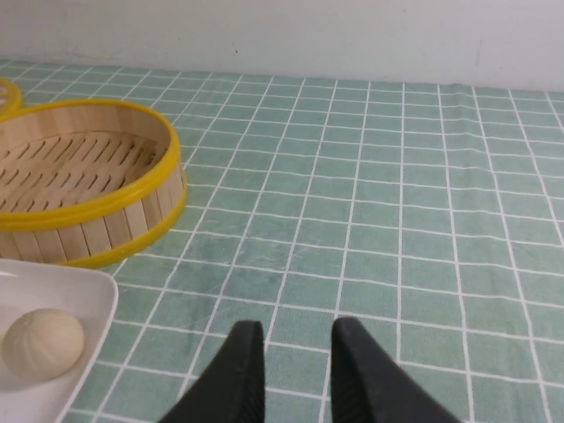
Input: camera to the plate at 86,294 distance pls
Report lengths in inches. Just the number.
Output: 16.6
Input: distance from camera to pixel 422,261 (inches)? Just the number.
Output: 18.6
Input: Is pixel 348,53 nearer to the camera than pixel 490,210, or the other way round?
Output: pixel 490,210
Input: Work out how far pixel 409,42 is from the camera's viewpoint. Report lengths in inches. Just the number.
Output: 29.3
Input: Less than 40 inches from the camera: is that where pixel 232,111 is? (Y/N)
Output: Y.
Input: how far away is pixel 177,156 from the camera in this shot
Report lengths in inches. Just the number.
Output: 19.9
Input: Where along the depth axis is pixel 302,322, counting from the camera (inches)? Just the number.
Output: 16.4
